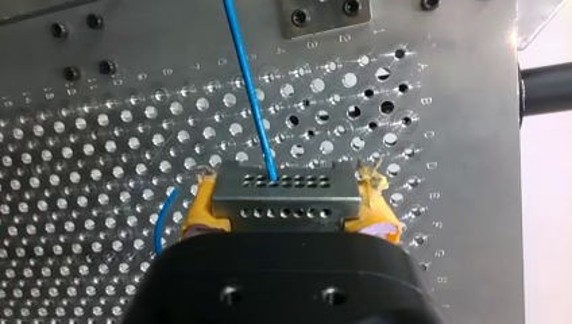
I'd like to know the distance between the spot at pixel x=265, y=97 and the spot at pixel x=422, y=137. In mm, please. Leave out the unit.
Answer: 103
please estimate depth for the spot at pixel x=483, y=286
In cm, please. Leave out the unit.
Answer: 26.8
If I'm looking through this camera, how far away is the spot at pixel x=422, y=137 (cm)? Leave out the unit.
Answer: 24.9
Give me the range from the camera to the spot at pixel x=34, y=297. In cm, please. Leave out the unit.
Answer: 36.8
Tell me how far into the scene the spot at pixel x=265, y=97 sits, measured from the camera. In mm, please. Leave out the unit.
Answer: 265
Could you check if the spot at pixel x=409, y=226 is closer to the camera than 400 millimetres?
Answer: Yes
